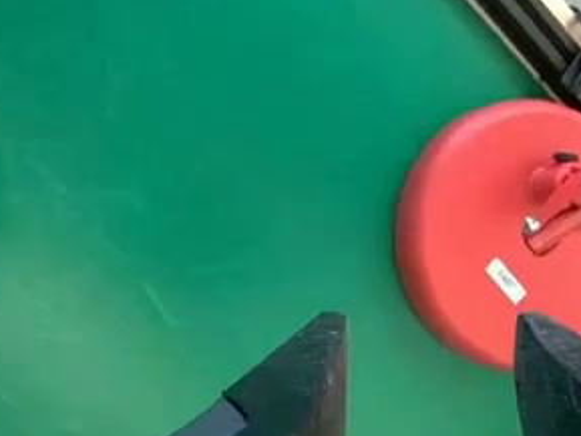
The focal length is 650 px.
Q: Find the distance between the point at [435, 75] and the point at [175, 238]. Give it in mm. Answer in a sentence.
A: The distance separating the point at [435, 75] and the point at [175, 238] is roughly 162 millimeters.
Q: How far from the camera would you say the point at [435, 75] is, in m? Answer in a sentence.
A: The point at [435, 75] lies at roughly 0.353 meters from the camera.
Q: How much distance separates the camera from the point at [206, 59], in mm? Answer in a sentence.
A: The estimated depth of the point at [206, 59] from the camera is 334 millimeters.
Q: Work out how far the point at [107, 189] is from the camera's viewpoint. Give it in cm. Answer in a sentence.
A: The depth of the point at [107, 189] is 32.6 centimeters.
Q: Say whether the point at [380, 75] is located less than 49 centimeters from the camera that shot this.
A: Yes
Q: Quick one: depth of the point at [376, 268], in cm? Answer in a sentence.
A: Looking through the camera, the point at [376, 268] is about 34.7 centimeters away.
